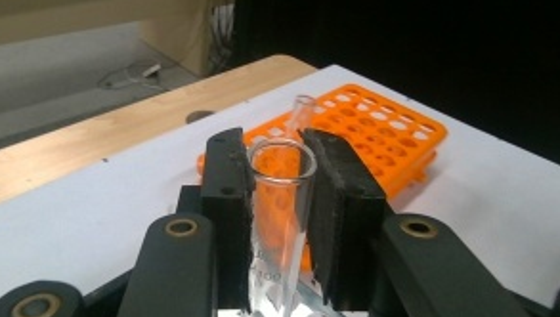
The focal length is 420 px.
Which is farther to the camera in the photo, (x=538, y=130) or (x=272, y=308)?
(x=538, y=130)

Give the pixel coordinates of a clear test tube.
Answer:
(280,216)

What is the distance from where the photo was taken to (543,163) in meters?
0.508

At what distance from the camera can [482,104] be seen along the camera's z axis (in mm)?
1113

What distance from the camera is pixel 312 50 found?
1441 mm

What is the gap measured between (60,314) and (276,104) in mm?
482

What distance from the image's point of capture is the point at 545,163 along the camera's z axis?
50.9 cm

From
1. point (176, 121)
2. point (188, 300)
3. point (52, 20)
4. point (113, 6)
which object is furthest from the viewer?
point (113, 6)

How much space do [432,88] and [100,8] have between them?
117.8 cm

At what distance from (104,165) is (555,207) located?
44.8cm

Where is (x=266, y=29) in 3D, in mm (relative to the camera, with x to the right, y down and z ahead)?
(-50, -453, 1461)

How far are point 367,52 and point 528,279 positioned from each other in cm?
103.1

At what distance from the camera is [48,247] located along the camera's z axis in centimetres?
29.8

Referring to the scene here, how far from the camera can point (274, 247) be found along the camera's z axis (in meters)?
0.094

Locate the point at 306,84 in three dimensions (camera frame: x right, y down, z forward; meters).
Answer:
(0.035, -0.102, 0.581)

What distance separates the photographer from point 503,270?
366mm

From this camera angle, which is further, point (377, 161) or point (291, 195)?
point (377, 161)

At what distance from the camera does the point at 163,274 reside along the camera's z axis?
0.060 metres
